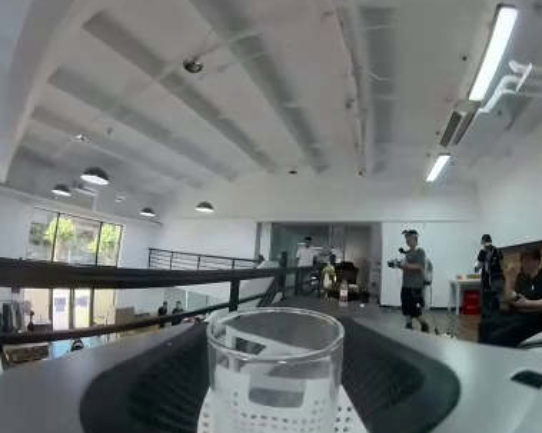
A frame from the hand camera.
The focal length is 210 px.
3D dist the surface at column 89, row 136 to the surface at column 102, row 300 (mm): 6132
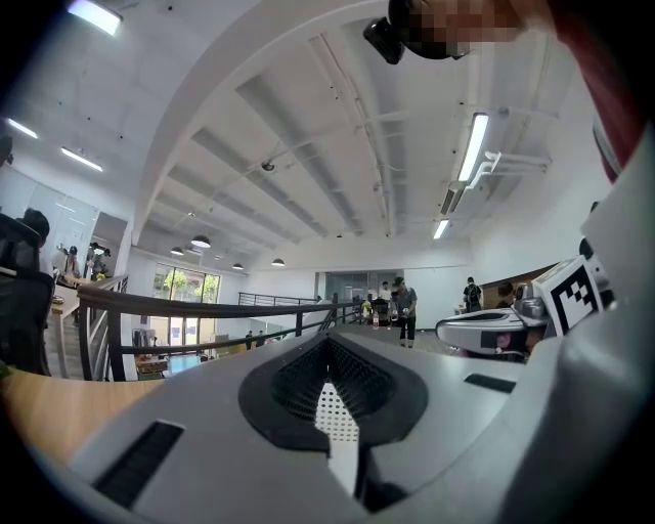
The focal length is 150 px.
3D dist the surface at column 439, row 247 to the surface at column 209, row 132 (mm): 7151
